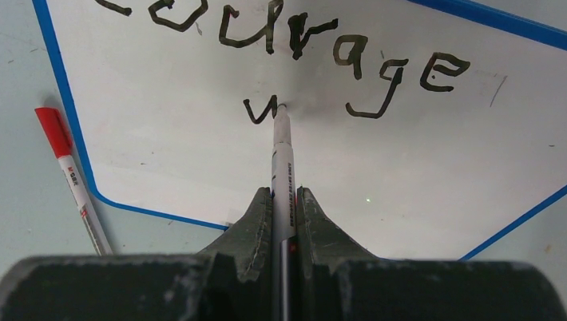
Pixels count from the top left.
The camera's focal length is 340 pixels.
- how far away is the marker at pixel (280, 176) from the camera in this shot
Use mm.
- 141 mm
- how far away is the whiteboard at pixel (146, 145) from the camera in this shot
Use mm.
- 209 mm
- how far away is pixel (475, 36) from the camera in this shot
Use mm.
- 138 mm
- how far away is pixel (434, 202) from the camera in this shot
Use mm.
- 231 mm
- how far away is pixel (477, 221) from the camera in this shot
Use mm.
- 242 mm
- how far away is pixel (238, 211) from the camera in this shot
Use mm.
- 260 mm
